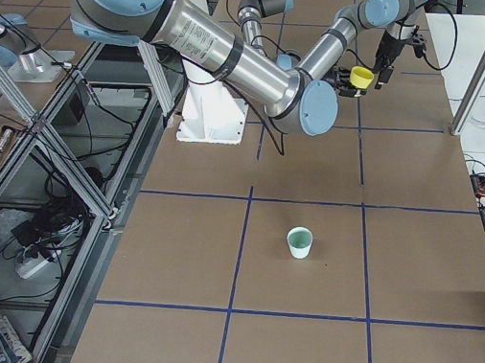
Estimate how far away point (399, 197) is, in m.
1.26
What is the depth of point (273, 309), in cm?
102.3
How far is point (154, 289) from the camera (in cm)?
105.8
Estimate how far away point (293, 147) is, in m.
1.40
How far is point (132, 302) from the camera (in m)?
1.04
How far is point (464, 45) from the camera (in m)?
2.02
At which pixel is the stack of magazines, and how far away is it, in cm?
(10, 359), 151.8 cm
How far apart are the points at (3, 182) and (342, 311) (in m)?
1.39
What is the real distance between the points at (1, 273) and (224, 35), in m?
1.99
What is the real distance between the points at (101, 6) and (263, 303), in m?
0.79
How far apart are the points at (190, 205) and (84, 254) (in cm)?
109.5
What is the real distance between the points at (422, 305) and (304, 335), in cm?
35.6
